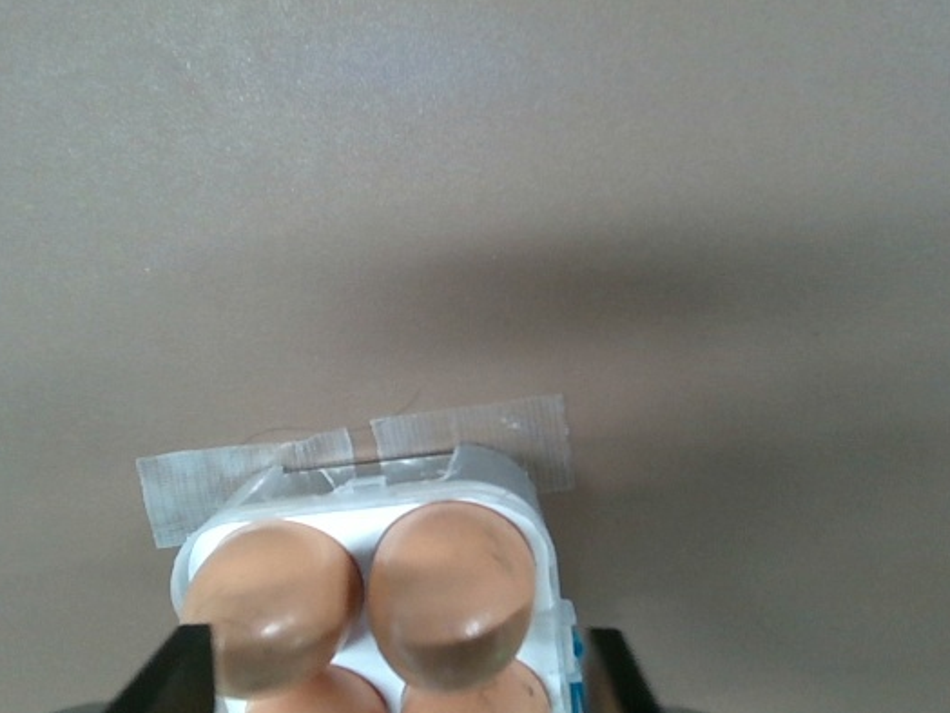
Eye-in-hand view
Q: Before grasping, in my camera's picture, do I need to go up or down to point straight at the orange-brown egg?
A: up
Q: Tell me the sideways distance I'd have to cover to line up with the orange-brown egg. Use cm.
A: 0.9 right
